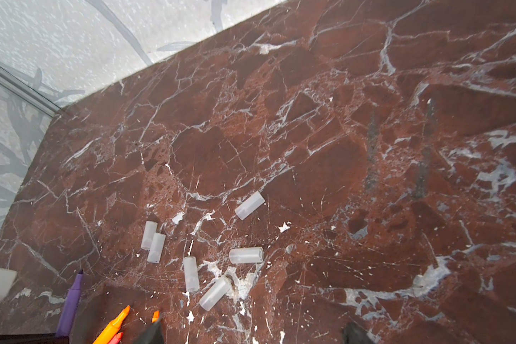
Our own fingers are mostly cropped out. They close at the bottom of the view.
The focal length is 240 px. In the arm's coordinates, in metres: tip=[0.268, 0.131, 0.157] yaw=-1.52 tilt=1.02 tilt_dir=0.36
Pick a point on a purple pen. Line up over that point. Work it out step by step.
Purple pen: at (69, 311)
Where the gripper would land: (324, 333)
Gap right in the picture ~ -0.318 m
Gap up in the picture ~ 0.019 m
Picture right, in the arm's axes = (cos(yaw), sin(yaw)) = (cos(-1.52), sin(-1.52)) = (0.051, -0.999)
Picture up, in the arm's axes = (-sin(yaw), cos(yaw)) = (0.999, 0.051)
Move = gap right * picture right + gap up * picture up = -0.318 * (0.051, -0.999) + 0.019 * (0.999, 0.051) = (0.003, 0.319) m
New position = tip + move = (0.268, 0.131) + (0.003, 0.319) = (0.271, 0.450) m
Length of the move = sqrt(0.003**2 + 0.319**2) = 0.319 m
Lined up before the move (within 0.02 m)? 0.319 >= 0.02, so no
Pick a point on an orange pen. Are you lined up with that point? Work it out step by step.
Orange pen: at (112, 329)
Where the gripper would land: (324, 333)
Gap right in the picture ~ -0.258 m
Gap up in the picture ~ 0.000 m
Picture right, in the arm's axes = (cos(yaw), sin(yaw)) = (cos(-1.52), sin(-1.52)) = (0.051, -0.999)
Picture up, in the arm's axes = (-sin(yaw), cos(yaw)) = (0.999, 0.051)
Move = gap right * picture right + gap up * picture up = -0.258 * (0.051, -0.999) + 0.000 * (0.999, 0.051) = (-0.013, 0.258) m
New position = tip + move = (0.268, 0.131) + (-0.013, 0.258) = (0.255, 0.389) m
Length of the move = sqrt((-0.013)**2 + 0.258**2) = 0.258 m
Lined up (within 0.02 m)? 0.258 >= 0.02, so no
